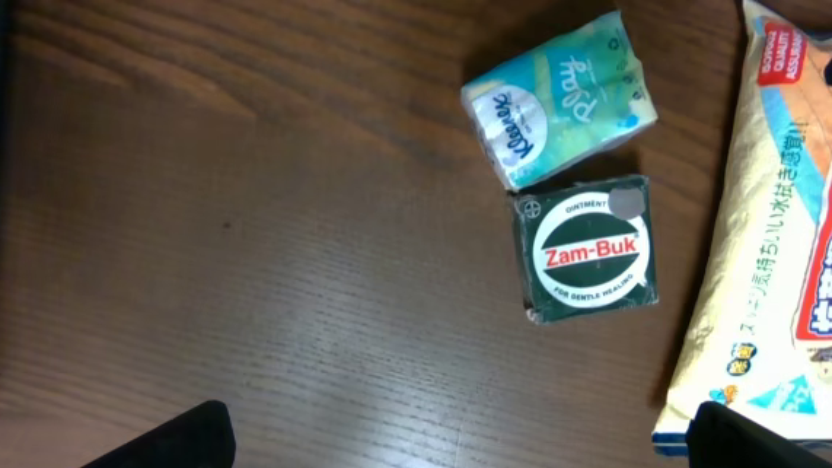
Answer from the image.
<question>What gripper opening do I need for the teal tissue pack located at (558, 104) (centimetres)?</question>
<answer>5.1</answer>
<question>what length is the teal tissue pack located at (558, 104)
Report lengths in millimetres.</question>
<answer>76</answer>
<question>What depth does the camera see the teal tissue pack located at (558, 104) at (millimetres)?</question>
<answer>203</answer>
